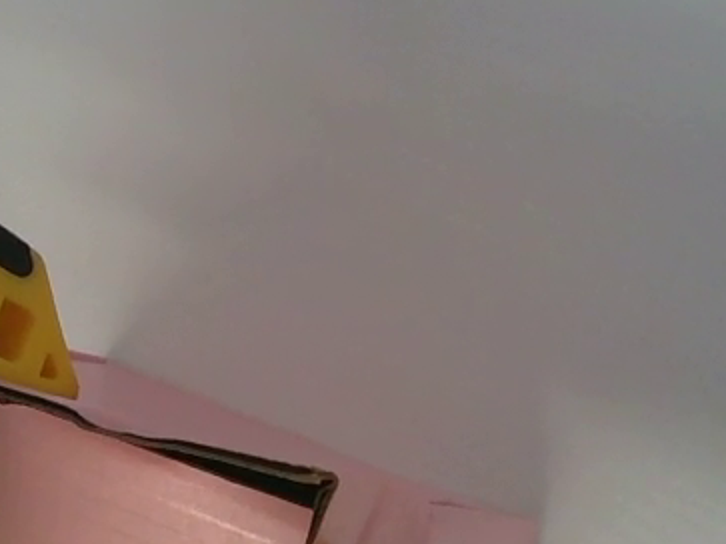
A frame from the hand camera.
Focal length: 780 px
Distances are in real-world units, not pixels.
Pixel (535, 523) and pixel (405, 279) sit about 7.6 centimetres from each other.
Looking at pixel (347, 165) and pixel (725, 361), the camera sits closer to pixel (725, 361).
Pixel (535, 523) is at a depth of 19.9 centimetres.
